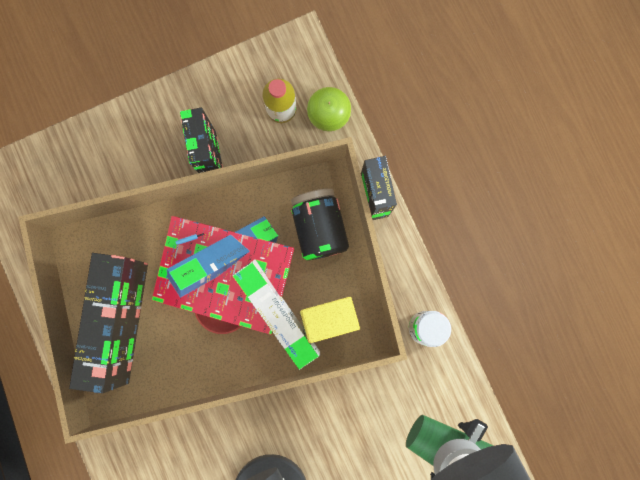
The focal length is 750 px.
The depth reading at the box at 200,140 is 4 feet.
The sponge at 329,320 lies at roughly 4 feet from the camera.
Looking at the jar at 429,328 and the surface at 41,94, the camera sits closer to the jar at 429,328.
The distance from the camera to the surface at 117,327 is 4 feet.
